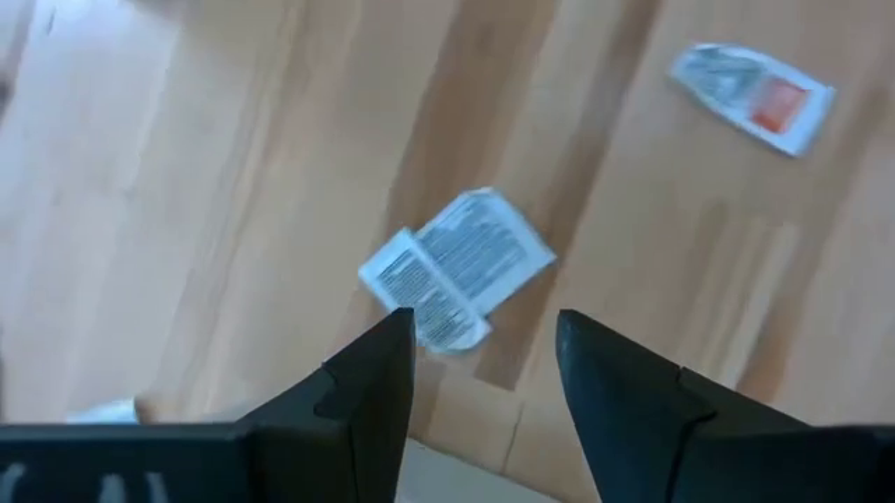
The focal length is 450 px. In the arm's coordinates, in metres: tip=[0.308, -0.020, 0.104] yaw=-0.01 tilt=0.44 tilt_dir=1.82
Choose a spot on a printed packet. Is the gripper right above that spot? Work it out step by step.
Printed packet: at (459, 268)
Where the gripper would land: (499, 313)
Gap right in the image ≈ -0.018 m
Gap up in the image ≈ 0.021 m
Image right, in the arm's axes = (cos(yaw), sin(yaw)) = (cos(-0.01), sin(-0.01)) = (1.000, -0.010)
Image up, in the arm's axes = (-sin(yaw), cos(yaw)) = (0.010, 1.000)
Move = gap right × image right + gap up × image up = -0.018 × (1.000, -0.010) + 0.021 × (0.010, 1.000) = (-0.018, 0.021) m
New position = tip + move = (0.308, -0.020) + (-0.018, 0.021) = (0.290, 0.001) m
Distance to move = √((-0.018)² + 0.021²) = 0.028 m
Lined up (within 0.02 m)? 0.028 ≥ 0.02, so no
